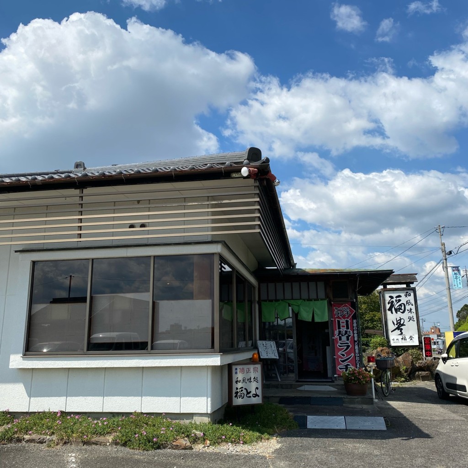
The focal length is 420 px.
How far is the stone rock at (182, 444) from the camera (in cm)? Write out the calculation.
Edges: (169, 447), (192, 447)
Actual size ≈ 32.6 cm
Size in pixels = 192 - 169 = 23 px
Depth = focal length · actual size / size in pixels = 420 · 32.6 / 23 = 595.3 cm
